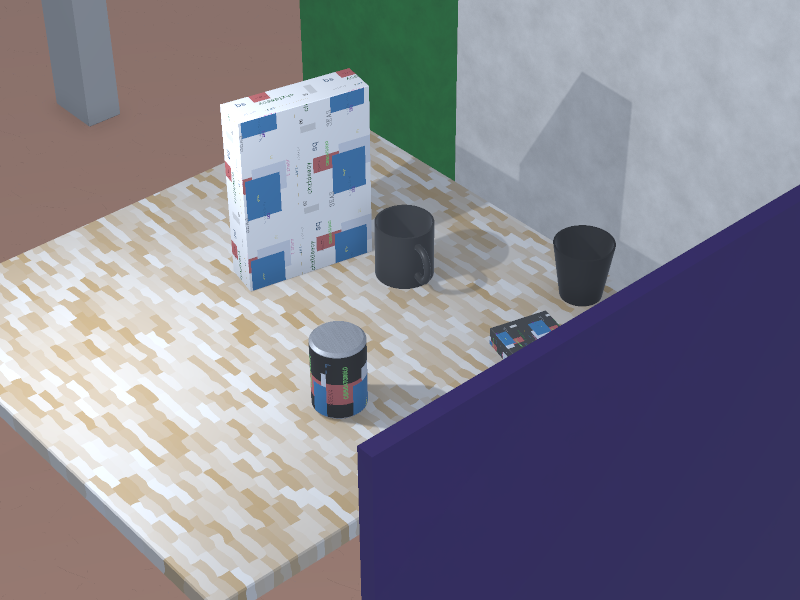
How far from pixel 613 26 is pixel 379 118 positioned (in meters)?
1.298

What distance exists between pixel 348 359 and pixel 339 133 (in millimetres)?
367

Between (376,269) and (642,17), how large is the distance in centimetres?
57.7

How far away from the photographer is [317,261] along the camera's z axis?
239.3 cm

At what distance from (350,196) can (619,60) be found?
53.2 cm

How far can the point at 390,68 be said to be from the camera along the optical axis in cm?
370.4

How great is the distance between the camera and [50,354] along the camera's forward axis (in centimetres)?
225.1

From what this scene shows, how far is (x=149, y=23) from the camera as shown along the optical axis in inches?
184.43

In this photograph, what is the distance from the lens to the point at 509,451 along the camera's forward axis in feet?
5.183

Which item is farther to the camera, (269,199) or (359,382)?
(269,199)

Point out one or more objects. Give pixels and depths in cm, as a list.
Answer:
- mug (404, 246): 231.8 cm
- can (338, 369): 208.8 cm

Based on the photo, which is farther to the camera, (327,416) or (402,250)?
(402,250)

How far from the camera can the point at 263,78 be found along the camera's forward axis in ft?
14.554

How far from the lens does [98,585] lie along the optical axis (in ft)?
9.819

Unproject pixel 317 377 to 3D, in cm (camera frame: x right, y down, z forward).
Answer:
(-10.5, 9.9, 211.0)

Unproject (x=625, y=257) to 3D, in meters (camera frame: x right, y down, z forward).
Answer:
(0.380, -0.072, 2.786)

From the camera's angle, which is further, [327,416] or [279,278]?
[279,278]

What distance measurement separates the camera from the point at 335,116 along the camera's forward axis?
7.433ft
